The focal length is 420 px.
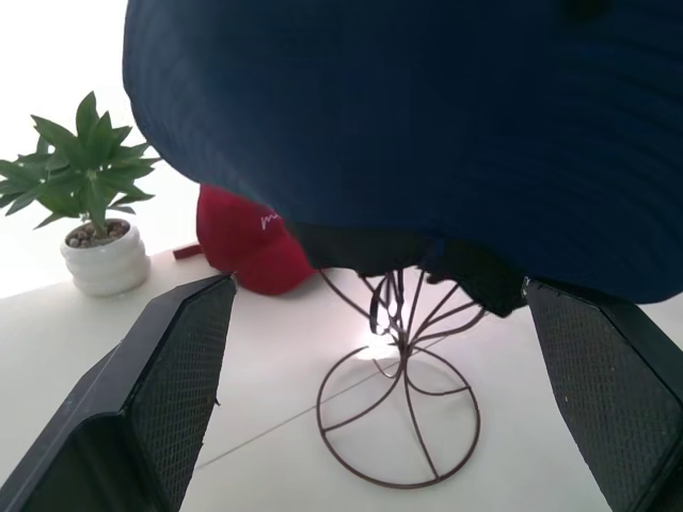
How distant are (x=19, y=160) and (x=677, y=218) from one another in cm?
61.2

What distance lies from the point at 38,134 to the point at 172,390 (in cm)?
55.4

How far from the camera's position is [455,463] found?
0.346m

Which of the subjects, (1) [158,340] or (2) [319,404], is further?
(2) [319,404]

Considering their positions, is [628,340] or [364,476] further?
[364,476]

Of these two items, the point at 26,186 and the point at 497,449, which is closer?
the point at 497,449

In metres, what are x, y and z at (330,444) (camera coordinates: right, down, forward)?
(-0.010, 0.163, 0.365)

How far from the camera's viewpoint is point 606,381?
0.073m

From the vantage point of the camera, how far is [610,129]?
0.071 metres

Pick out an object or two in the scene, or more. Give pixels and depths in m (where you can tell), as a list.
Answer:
- small potted plant [97, 228]: 0.554 m
- red cap [247, 240]
- brim [427, 128]

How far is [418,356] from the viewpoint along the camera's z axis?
17.49 inches

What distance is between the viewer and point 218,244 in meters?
0.608

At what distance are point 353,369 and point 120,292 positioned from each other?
1.128 ft

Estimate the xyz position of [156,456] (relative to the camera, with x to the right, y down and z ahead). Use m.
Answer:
(-0.028, 0.030, 0.063)

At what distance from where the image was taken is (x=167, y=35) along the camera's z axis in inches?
3.83

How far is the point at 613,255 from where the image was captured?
3.24 inches

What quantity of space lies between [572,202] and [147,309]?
0.082m

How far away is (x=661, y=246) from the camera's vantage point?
7.7 centimetres
